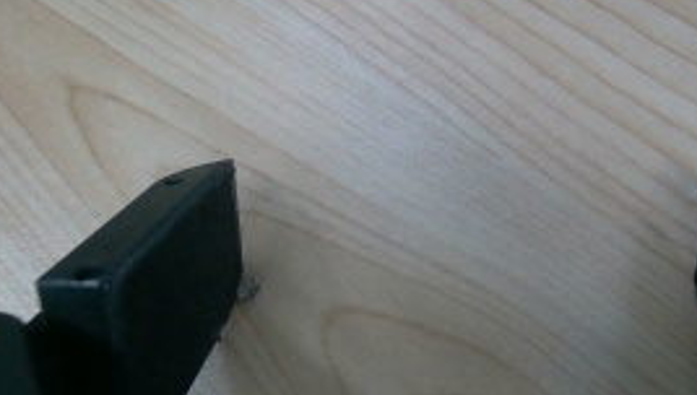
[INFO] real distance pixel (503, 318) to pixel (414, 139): 4 centimeters
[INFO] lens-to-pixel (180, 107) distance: 12 centimeters
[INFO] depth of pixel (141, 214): 7 centimeters
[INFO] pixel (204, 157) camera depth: 12 centimeters
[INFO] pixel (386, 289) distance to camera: 10 centimeters
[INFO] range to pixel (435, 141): 11 centimeters
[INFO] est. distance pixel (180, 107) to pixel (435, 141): 5 centimeters
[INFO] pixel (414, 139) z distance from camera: 11 centimeters
